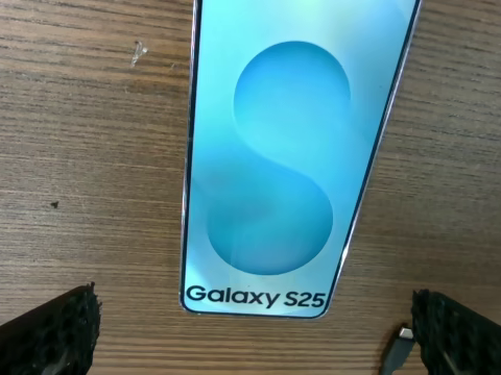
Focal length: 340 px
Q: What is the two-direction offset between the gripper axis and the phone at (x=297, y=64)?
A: The gripper should go 1.3 cm right and 6.0 cm up.
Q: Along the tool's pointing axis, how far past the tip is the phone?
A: Around 4.8 cm to go.
